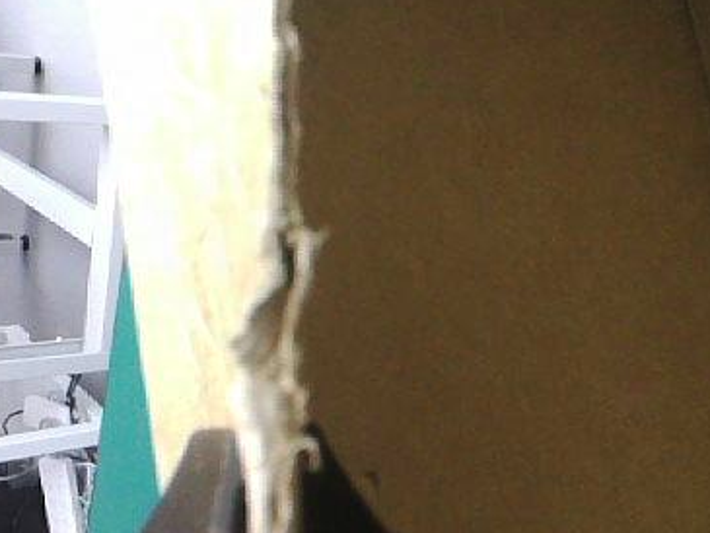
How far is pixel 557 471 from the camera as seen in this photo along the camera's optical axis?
0.639ft

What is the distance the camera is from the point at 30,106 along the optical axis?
199.6 centimetres

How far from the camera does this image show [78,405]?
2401mm

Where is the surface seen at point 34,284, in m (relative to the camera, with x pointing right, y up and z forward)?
(-1.014, -0.060, 2.965)

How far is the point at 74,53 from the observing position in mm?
2724

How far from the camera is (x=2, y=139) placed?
9.839 feet

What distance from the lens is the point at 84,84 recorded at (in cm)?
268.9

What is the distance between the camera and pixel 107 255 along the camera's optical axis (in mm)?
2176

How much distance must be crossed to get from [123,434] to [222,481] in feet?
1.719

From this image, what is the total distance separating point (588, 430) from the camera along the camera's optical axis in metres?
0.202

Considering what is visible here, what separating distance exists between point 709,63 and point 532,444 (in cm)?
11.8

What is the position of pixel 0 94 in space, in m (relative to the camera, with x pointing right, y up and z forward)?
(-0.752, 0.367, 1.979)

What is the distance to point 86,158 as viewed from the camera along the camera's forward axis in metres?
2.575

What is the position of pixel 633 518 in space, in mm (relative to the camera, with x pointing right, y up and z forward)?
(54, -50, 201)
